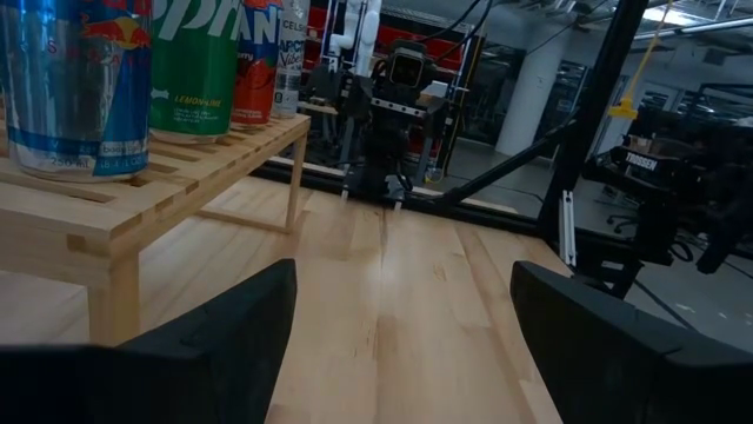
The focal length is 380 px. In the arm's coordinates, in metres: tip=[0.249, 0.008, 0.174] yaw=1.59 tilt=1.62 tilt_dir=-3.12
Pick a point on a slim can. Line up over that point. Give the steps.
Slim can: at (74, 41)
Spot straight below the gripper: below the picture
Offset right in the picture: about -0.141 m
Offset up in the picture: about 0.061 m
Picture right, in the arm's axes = (cos(yaw), sin(yaw)) = (cos(1.59), sin(1.59)) = (-0.019, 1.000)
Picture up, in the arm's axes = (-sin(yaw), cos(yaw)) = (-1.000, -0.019)
Move = offset right * picture right + offset up * picture up = -0.141 * (-0.019, 1.000) + 0.061 * (-1.000, -0.019) = (-0.058, -0.142) m
Goal = tip + move = (0.249, 0.008) + (-0.058, -0.142) = (0.191, -0.134) m
Distance to move = sqrt((-0.058)^2 + (-0.142)^2) = 0.153 m
Lined up before the move (within 0.02 m)? 0.153 >= 0.02, so no
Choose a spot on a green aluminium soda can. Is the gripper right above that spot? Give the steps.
Green aluminium soda can: at (197, 24)
Spot straight below the gripper: below the picture
Offset right in the picture: about -0.137 m
Offset up in the picture: about 0.153 m
Picture right, in the arm's axes = (cos(yaw), sin(yaw)) = (cos(1.59), sin(1.59)) = (-0.019, 1.000)
Picture up, in the arm's axes = (-sin(yaw), cos(yaw)) = (-1.000, -0.019)
Move = offset right * picture right + offset up * picture up = -0.137 * (-0.019, 1.000) + 0.153 * (-1.000, -0.019) = (-0.150, -0.140) m
Goal = tip + move = (0.249, 0.008) + (-0.150, -0.140) = (0.099, -0.132) m
Distance to move = sqrt((-0.150)^2 + (-0.140)^2) = 0.205 m
Lined up (within 0.02 m)? 0.205 >= 0.02, so no
